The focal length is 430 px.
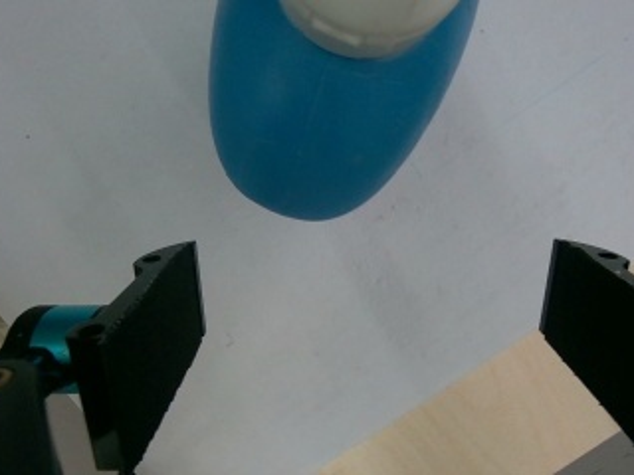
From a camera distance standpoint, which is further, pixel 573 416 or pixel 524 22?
pixel 573 416

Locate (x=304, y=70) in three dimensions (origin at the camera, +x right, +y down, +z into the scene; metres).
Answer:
(-0.002, -0.030, 0.078)

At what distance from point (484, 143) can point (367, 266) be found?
10.1 centimetres

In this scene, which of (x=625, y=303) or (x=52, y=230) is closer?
(x=625, y=303)

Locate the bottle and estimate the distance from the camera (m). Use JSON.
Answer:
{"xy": [337, 109], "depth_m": 0.082}

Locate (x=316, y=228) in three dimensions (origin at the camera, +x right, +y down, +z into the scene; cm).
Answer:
(0.0, -0.5, 25.6)

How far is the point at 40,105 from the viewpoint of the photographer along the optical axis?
23.9 centimetres

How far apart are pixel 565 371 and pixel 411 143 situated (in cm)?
27.3

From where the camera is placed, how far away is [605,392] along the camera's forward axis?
0.081 meters

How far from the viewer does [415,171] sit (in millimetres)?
254

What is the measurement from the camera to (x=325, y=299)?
0.862 ft

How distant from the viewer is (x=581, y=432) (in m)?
0.302

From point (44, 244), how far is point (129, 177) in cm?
6.4

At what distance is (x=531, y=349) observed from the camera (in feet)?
0.955

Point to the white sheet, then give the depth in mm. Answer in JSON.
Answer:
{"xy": [56, 127], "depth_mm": 241}

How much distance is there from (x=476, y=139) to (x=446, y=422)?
19.4 cm

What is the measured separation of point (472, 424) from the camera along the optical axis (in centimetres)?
30.0

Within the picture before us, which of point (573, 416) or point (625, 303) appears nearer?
point (625, 303)

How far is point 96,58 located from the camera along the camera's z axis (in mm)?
237
